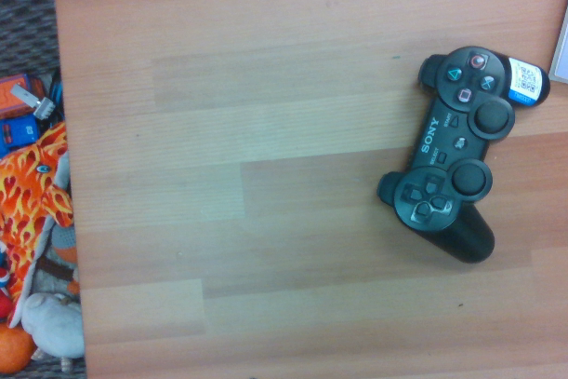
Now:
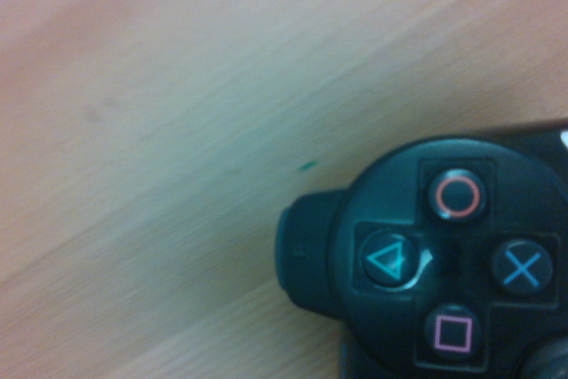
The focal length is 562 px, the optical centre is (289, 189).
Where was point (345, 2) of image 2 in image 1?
[427, 9]
